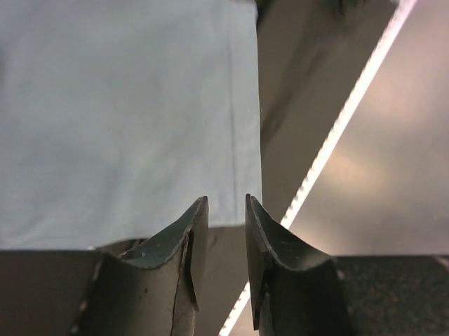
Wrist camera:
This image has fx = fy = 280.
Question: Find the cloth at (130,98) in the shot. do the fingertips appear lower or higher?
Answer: lower

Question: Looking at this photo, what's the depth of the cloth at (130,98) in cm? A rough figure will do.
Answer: 20 centimeters

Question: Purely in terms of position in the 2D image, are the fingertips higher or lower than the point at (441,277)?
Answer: higher

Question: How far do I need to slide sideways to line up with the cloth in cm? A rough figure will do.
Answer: 7 centimeters to the left

